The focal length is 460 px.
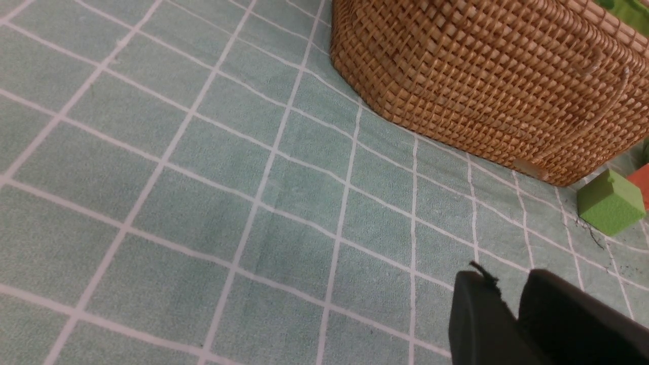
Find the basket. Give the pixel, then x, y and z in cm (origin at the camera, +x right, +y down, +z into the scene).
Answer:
(481,75), at (9.9, -7.3, 29.7)

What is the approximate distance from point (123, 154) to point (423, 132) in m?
0.21

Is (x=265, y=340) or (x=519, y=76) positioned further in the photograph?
(x=519, y=76)

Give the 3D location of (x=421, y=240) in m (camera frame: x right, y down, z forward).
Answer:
(0.055, 0.031, 0.270)

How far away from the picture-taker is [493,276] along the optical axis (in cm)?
28.1

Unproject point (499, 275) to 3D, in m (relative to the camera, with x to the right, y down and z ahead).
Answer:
(0.107, 0.055, 0.287)

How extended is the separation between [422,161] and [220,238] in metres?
0.17

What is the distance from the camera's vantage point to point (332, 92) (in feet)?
1.03

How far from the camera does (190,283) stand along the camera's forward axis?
186 mm

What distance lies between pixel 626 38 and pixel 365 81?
0.17 m

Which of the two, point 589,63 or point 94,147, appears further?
point 589,63

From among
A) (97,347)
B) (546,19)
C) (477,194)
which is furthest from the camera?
(477,194)

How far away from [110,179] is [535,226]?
288 millimetres

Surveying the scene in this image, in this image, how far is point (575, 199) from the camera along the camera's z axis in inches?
15.87

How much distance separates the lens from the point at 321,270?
22.2 cm

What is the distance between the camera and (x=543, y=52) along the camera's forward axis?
0.29 metres

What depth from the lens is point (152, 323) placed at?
0.17 m

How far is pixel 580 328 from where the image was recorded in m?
0.09
